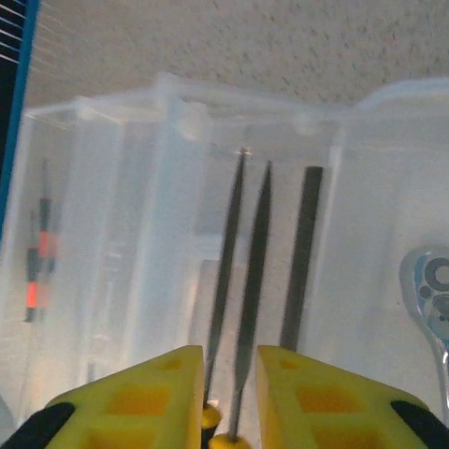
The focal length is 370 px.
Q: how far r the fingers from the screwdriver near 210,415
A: From the end effector fingertips to the screwdriver near 210,415 it is 7.6 centimetres.
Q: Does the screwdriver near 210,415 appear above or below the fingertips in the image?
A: In the image, the screwdriver near 210,415 is below the fingertips.
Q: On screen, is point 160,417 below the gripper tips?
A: Yes.
